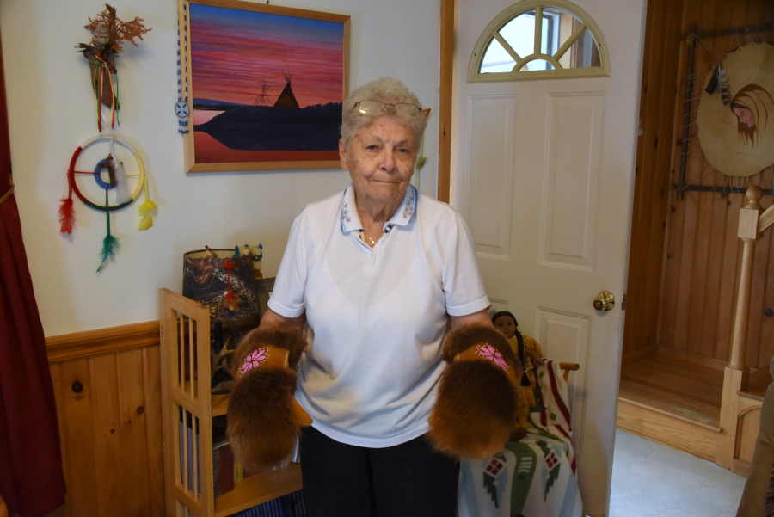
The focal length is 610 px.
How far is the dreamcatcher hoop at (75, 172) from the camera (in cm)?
176.9
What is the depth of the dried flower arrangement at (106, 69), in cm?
169.9
